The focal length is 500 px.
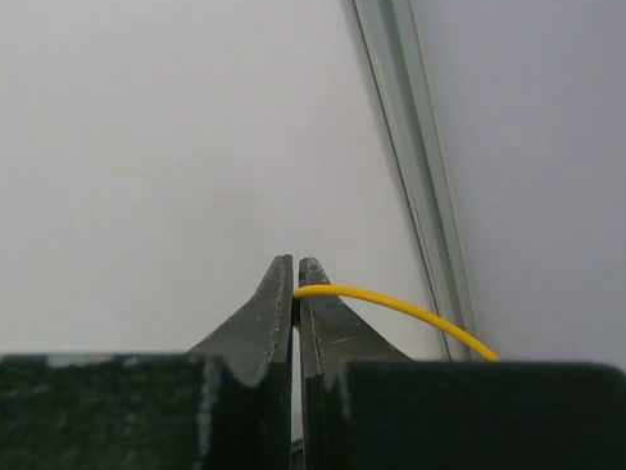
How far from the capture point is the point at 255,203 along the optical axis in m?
0.364

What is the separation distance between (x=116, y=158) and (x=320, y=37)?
0.149 metres

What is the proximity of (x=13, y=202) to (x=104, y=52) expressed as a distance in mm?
108

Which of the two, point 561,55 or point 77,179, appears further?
point 77,179

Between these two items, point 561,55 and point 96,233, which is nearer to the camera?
point 561,55

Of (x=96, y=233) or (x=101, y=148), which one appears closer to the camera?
(x=101, y=148)

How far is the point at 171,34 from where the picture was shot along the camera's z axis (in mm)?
282

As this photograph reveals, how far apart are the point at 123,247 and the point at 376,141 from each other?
0.645ft

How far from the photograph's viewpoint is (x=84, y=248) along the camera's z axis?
332 millimetres

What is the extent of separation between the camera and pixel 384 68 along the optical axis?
0.324m

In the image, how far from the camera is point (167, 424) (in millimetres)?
32

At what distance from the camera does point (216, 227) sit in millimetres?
362

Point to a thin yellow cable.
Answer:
[398, 306]

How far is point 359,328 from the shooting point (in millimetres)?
93

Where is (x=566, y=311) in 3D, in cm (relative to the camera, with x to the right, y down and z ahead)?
(15.2, 4.6, 30.6)

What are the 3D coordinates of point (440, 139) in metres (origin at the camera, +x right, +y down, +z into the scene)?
(0.088, -0.066, 0.347)

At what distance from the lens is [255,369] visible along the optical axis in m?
0.073

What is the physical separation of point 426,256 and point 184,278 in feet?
0.673

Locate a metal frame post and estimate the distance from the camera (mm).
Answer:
(398,118), 347 mm
